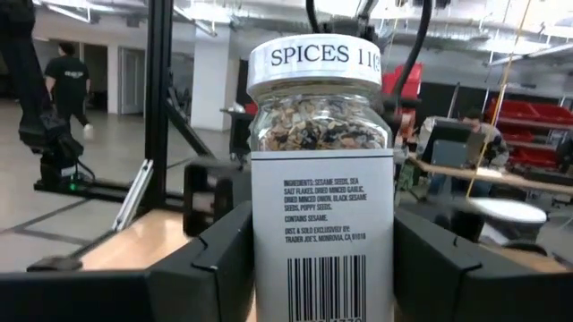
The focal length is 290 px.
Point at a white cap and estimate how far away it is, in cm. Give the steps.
Pixel: (317, 56)
Opposite edges: (249, 66), (379, 60)
Apparent size = sqrt((379 - 249)^2 + (66 - 60)^2) = 130 px
True size: about 3.9 cm
Distance = focal length * true size / apparent size = 290 * 3.9 / 130 = 8.7 cm
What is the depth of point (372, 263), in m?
0.081
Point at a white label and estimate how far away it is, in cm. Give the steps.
Pixel: (323, 190)
Opposite edges: (254, 235), (392, 235)
Apparent size = 392 - 254 = 138 px
True size: about 3.9 cm
Distance = focal length * true size / apparent size = 290 * 3.9 / 138 = 8.2 cm
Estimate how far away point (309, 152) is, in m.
0.080
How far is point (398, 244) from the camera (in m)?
0.086
